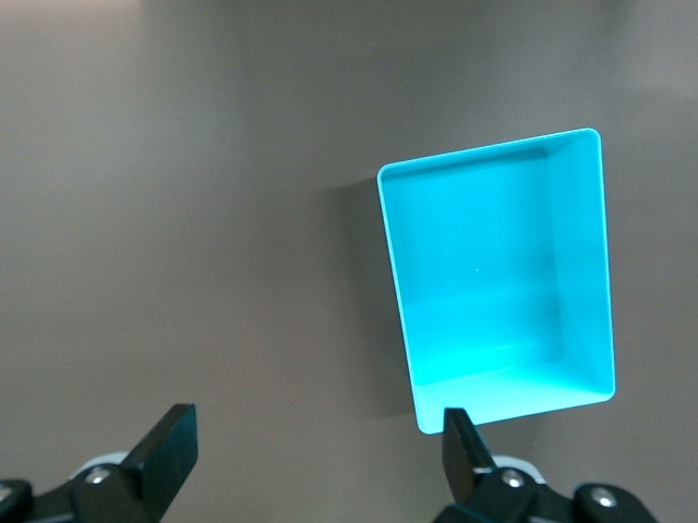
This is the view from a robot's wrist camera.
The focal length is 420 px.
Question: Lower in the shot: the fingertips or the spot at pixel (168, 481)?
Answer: the spot at pixel (168, 481)

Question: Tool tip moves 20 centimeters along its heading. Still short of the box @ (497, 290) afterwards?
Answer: yep

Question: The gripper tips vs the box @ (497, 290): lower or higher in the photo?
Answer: lower

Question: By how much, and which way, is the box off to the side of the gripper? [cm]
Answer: 20.6 centimeters to the right

